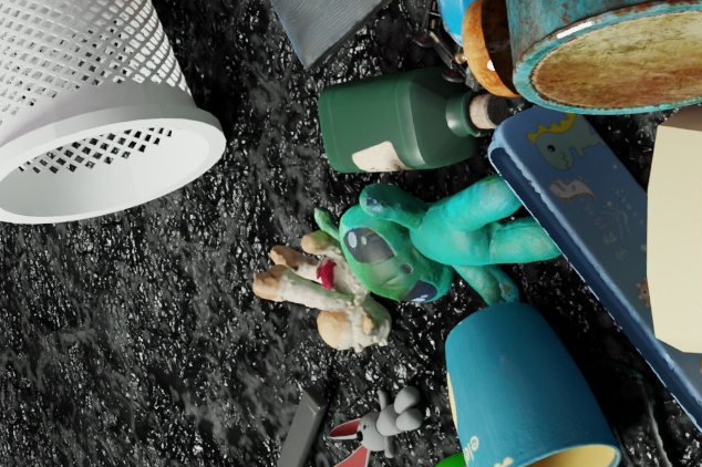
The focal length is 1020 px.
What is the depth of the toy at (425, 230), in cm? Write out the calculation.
Edge pixels: (344, 252), (553, 241)
True size ≈ 13.3 cm
Apparent size = √((553 - 344)² + (252 - 241)²) = 209 px
Depth = focal length · true size / apparent size = 1020 · 13.3 / 209 = 64.9 cm
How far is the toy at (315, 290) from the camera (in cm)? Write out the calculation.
Edge pixels: (270, 250), (389, 334)
True size ≈ 10.7 cm
Apparent size = √((389 - 270)² + (334 - 250)²) = 146 px
Depth = focal length · true size / apparent size = 1020 · 10.7 / 146 = 74.8 cm
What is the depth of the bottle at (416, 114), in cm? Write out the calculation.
Edge pixels: (322, 142), (512, 107)
True size ≈ 12.1 cm
Apparent size = √((512 - 322)² + (142 - 107)²) = 193 px
Depth = focal length · true size / apparent size = 1020 · 12.1 / 193 = 63.9 cm
